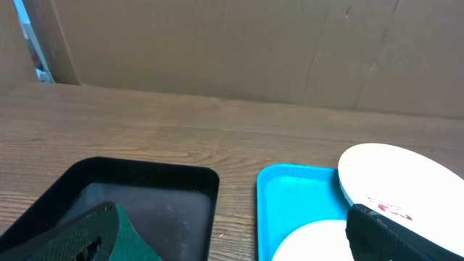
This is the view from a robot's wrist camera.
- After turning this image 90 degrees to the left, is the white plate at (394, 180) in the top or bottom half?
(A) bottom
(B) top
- B
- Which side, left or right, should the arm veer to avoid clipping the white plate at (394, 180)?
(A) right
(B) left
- B
